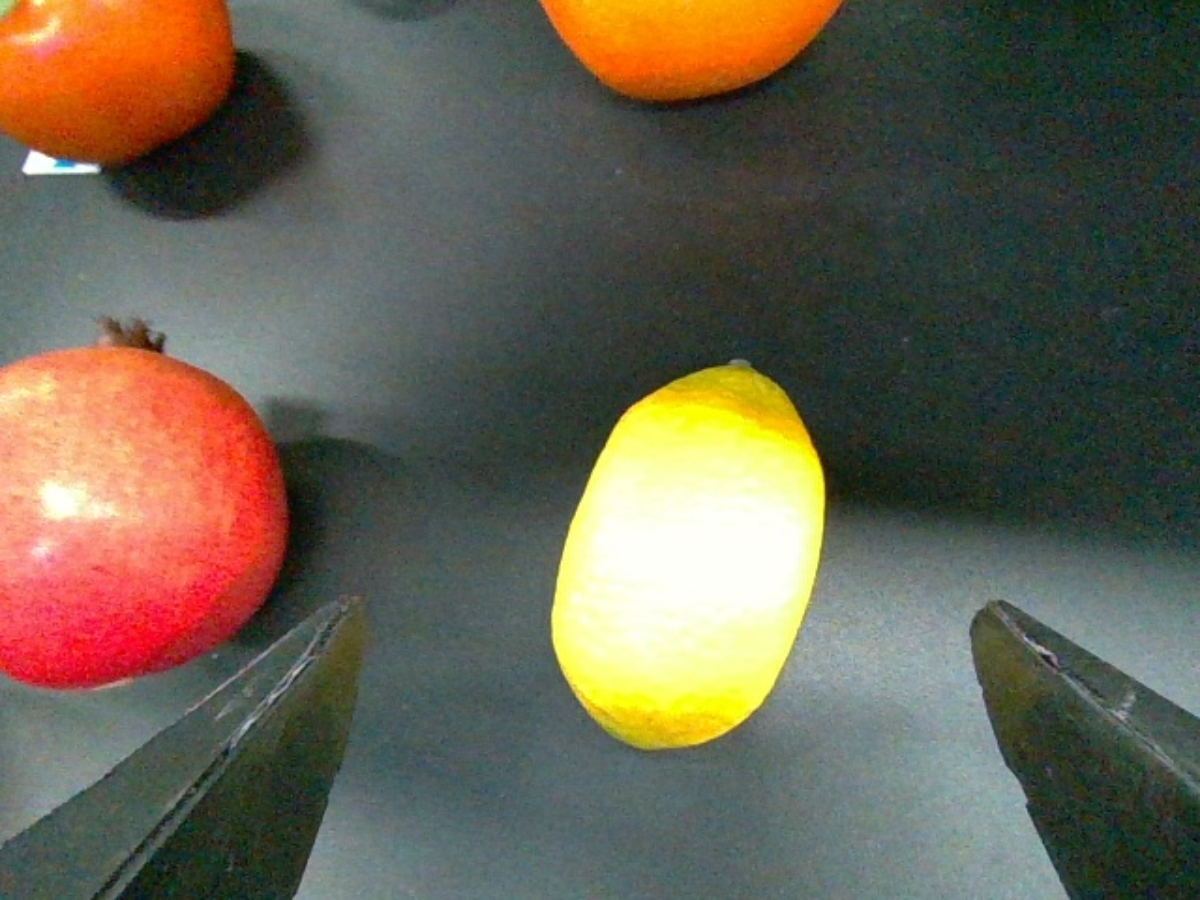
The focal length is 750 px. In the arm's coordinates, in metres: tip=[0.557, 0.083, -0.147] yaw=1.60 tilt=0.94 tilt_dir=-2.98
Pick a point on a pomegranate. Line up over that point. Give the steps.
Pomegranate: pixel (122, 516)
Going straight down, the gripper lands at: (676, 663)
Offset right in the image ≈ -0.108 m
Offset up in the image ≈ 0.027 m
Image right, in the arm's axes = (cos(yaw), sin(yaw)) = (cos(1.60), sin(1.60)) = (-0.029, 1.000)
Image up, in the arm's axes = (-sin(yaw), cos(yaw)) = (-1.000, -0.029)
Move = offset right * image right + offset up * image up = -0.108 * (-0.029, 1.000) + 0.027 * (-1.000, -0.029) = (-0.024, -0.109) m
New position = tip + move = (0.557, 0.083) + (-0.024, -0.109) = (0.533, -0.026) m
Length of the move = sqrt((-0.024)^2 + (-0.109)^2) = 0.112 m
Already lined up (within 0.02 m)? 0.112 >= 0.02, so no
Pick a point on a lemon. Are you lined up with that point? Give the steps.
Lemon: pixel (690, 555)
Going straight down, the gripper lands at: (676, 663)
Offset right in the image ≈ 0.003 m
Offset up in the image ≈ 0.018 m
Image right, in the arm's axes = (cos(yaw), sin(yaw)) = (cos(1.60), sin(1.60)) = (-0.029, 1.000)
Image up, in the arm's axes = (-sin(yaw), cos(yaw)) = (-1.000, -0.029)
Move = offset right * image right + offset up * image up = 0.003 * (-0.029, 1.000) + 0.018 * (-1.000, -0.029) = (-0.018, 0.002) m
New position = tip + move = (0.557, 0.083) + (-0.018, 0.002) = (0.539, 0.085) m
Length of the move = sqrt((-0.018)^2 + 0.002^2) = 0.018 m
Lined up (within 0.02 m)? 0.018 < 0.02, so yes
